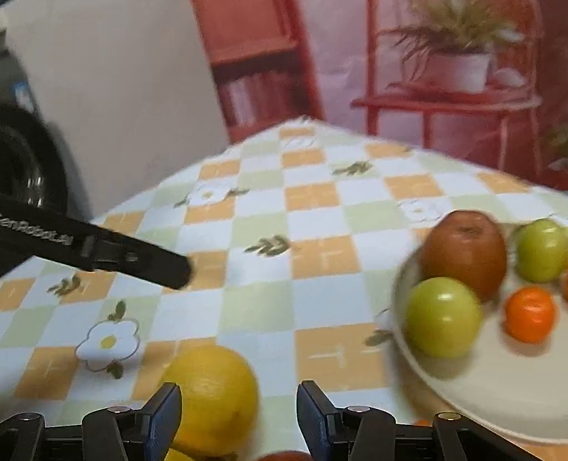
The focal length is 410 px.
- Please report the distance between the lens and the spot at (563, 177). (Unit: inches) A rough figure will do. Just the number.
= 35
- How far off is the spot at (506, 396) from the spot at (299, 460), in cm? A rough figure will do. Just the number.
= 13
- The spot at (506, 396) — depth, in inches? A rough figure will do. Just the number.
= 8
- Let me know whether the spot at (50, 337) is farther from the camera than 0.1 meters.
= yes
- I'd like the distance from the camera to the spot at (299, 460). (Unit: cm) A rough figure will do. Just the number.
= 15
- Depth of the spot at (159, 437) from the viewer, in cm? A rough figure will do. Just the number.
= 9
